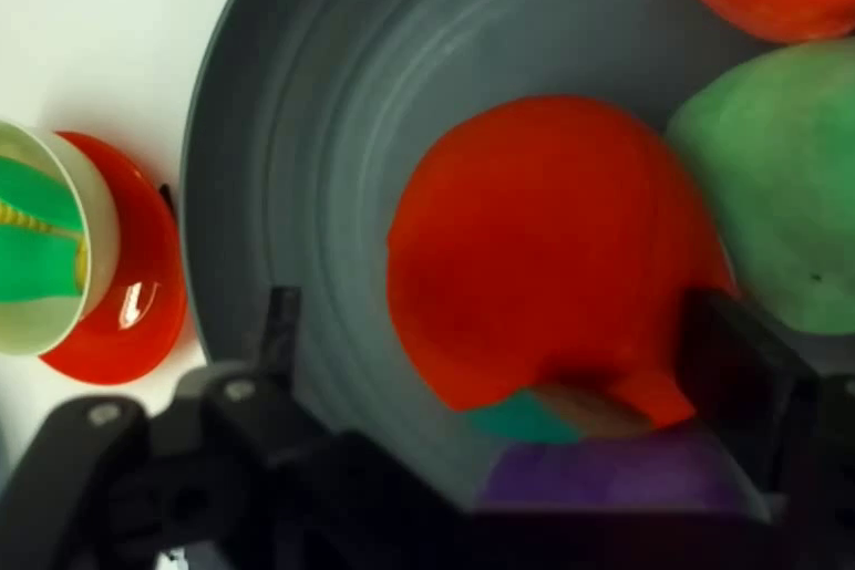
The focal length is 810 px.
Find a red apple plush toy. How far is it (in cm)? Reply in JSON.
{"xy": [547, 249], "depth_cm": 15.9}
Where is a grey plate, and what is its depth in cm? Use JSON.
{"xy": [298, 72], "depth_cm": 24.5}
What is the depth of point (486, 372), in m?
0.168
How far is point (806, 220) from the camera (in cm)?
15.3
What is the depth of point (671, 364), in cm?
16.2
